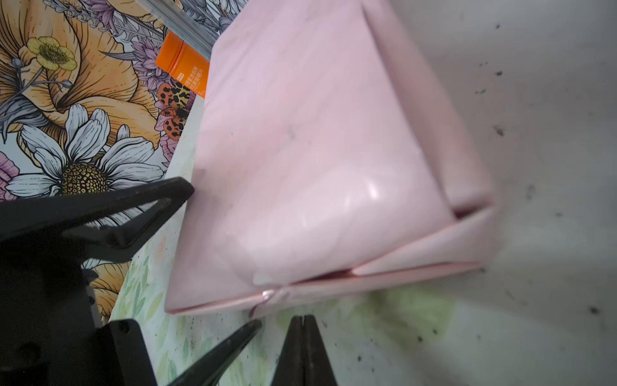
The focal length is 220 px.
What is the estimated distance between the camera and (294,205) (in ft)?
0.220

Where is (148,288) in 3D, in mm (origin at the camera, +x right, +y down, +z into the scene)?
(-268, 136, 374)

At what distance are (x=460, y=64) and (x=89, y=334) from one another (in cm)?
24.4

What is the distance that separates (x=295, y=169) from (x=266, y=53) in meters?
0.096

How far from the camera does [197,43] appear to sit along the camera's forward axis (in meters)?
0.602

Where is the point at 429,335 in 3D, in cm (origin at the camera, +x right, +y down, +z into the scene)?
(5.7, 5.5, 9.7)

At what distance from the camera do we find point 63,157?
1.524ft

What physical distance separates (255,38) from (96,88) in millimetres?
563

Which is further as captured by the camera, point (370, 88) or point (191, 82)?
point (191, 82)

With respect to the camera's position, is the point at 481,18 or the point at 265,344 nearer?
the point at 481,18

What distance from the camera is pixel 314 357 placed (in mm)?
68

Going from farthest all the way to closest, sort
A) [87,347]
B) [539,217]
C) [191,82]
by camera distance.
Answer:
[191,82]
[87,347]
[539,217]

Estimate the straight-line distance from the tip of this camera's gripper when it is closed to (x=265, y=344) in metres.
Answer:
0.084

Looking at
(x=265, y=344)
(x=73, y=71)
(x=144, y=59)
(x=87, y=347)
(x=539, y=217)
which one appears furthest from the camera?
(x=144, y=59)

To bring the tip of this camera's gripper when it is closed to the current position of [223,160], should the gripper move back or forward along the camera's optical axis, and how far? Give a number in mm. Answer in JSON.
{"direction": "forward", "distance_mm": 26}

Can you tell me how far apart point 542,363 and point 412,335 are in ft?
0.138

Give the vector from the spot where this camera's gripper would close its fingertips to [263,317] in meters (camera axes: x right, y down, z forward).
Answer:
(-0.029, 0.031, 0.074)

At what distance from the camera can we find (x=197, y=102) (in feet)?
1.744

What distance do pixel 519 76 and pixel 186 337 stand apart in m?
0.331

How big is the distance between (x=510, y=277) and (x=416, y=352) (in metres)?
0.049

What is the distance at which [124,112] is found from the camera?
52.4 centimetres

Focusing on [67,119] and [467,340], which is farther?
[67,119]

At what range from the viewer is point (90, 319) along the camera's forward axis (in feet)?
0.391

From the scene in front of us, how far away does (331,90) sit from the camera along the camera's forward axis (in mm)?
72

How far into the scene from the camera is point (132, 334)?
0.128 m

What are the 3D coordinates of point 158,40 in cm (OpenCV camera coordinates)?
(-37.1, -39.6, 55.6)

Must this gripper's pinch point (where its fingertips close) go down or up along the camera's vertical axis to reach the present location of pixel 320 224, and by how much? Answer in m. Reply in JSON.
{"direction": "up", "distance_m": 0.045}
